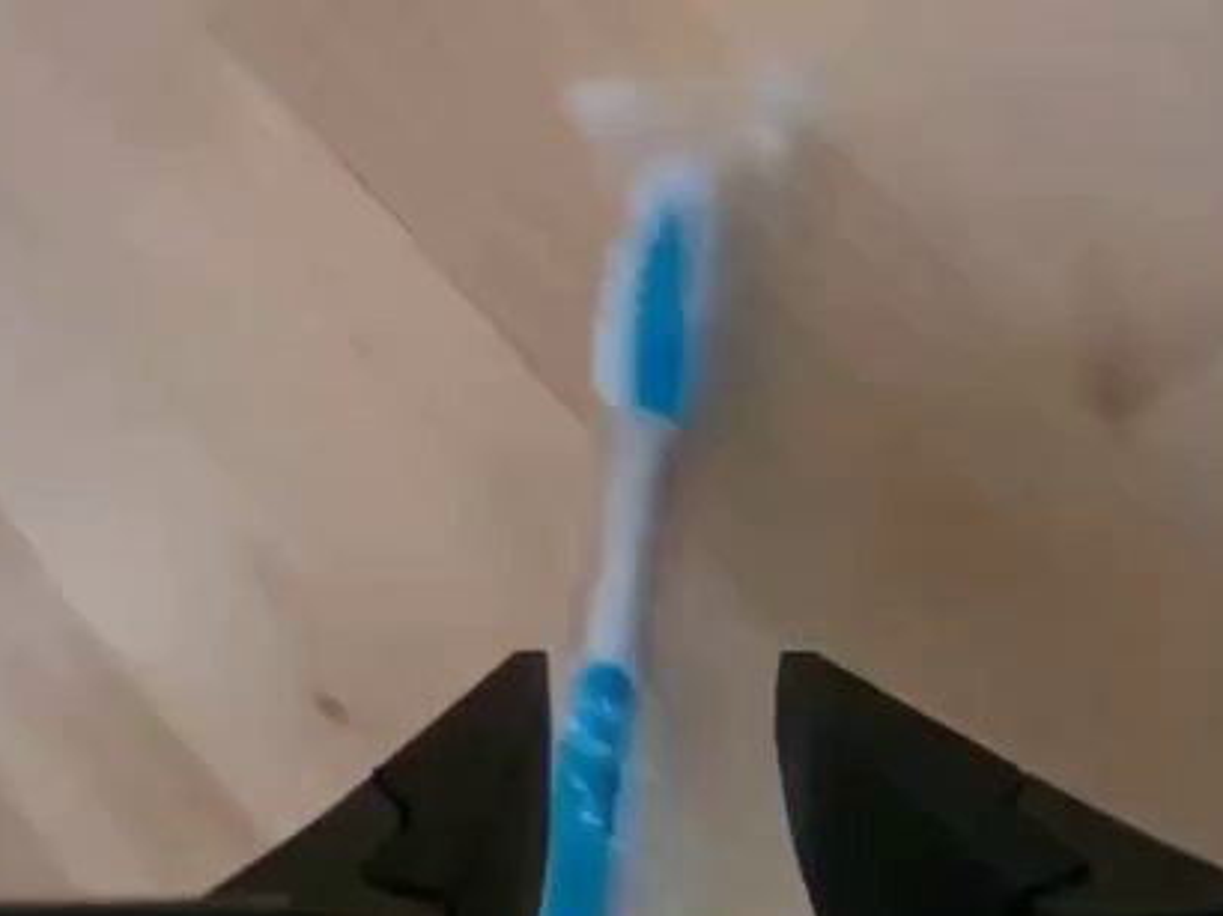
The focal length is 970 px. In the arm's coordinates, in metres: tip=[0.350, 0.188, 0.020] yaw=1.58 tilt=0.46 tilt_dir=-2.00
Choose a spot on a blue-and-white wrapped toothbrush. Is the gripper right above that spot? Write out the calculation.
Blue-and-white wrapped toothbrush: at (633, 419)
Going straight down, the gripper lands at: (737, 635)
Offset right in the image ≈ -0.014 m
Offset up in the image ≈ 0.029 m
Image right, in the arm's axes = (cos(yaw), sin(yaw)) = (cos(1.58), sin(1.58)) = (-0.009, 1.000)
Image up, in the arm's axes = (-sin(yaw), cos(yaw)) = (-1.000, -0.009)
Move = offset right * image right + offset up * image up = -0.014 * (-0.009, 1.000) + 0.029 * (-1.000, -0.009) = (-0.029, -0.014) m
New position = tip + move = (0.350, 0.188) + (-0.029, -0.014) = (0.321, 0.174) m
Length of the move = sqrt((-0.029)^2 + (-0.014)^2) = 0.032 m
Lined up (within 0.02 m)? 0.032 >= 0.02, so no
